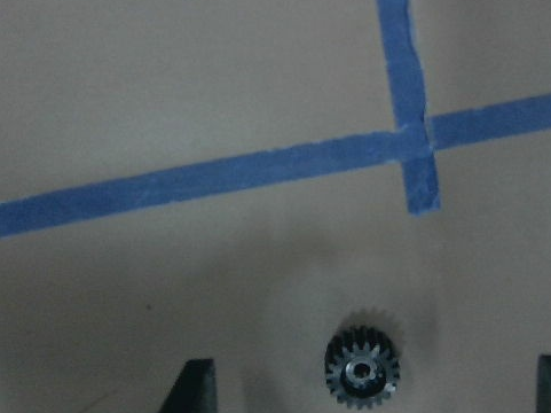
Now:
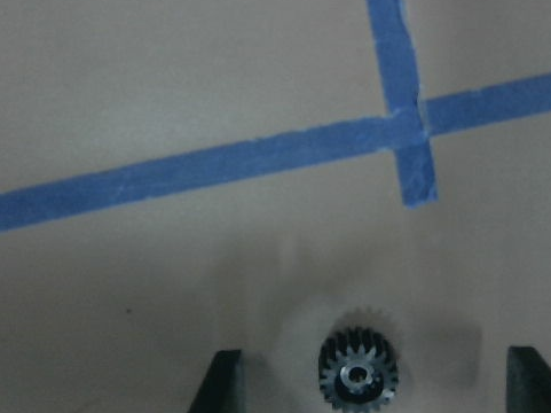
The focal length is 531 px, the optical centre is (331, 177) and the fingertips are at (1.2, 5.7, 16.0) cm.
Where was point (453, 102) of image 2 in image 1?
[456, 119]
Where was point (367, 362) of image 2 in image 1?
[371, 359]
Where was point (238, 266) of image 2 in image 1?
[252, 267]
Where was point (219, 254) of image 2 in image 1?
[235, 255]
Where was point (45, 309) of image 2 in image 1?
[71, 303]
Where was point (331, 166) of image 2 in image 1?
[342, 176]
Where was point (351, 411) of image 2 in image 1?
[354, 404]
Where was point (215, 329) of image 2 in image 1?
[229, 326]
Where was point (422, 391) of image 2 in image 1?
[421, 387]
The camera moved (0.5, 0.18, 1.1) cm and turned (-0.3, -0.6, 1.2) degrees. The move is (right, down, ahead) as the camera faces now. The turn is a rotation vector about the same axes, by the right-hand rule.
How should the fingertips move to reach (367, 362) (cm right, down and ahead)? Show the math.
In image 1: (371, 359)
Lens distortion: small, but the shift is too small to rely on once the turn is undone
Depth ≈ 14.7 cm
Right of the camera = (x - centre x) · depth / focal length = (367 - 331) · 14.7 / 531 = 1.0 cm
Down from the camera = (y - centre y) · depth / focal length = (362 - 177) · 14.7 / 531 = 5.1 cm
From the fingertips = (right, down, depth) - fingertips = (1.0, 5.1, 14.7) - (1.2, 5.7, 16.0) = (-0.2, -0.6, -1.3) cm
Between the fingers? yes
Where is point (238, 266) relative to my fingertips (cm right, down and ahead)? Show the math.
In image 1: (252, 267)
Lens distortion: small
Without the rotation = (252, 267) rotated by (0.3, 0.6, -1.2) degrees = (260, 266)
Parallax in x = 260 - 238 = 22 px
Pixels from centre = 260 - 331 = -71 px
Depth = (focal length · move right - pixels from centre · move ahead) / parallax = (531 · 0.5 - (-71) · 1.1) / 22 = (265.5 - (-78.1)) / 22 = 343.6 / 22 = 15.6 cm
Right of the camera = (x - centre x) · depth / focal length = (238 - 331) · 15.6 / 531 = -2.7 cm
Down from the camera = (y - centre y) · depth / focal length = (266 - 177) · 15.6 / 531 = 2.6 cm
From the fingertips = (right, down, depth) - fingertips = (-2.7, 2.6, 15.6) - (1.2, 5.7, 16.0) = (-3.9, -3.1, -0.4) cm
Between the fingers? no
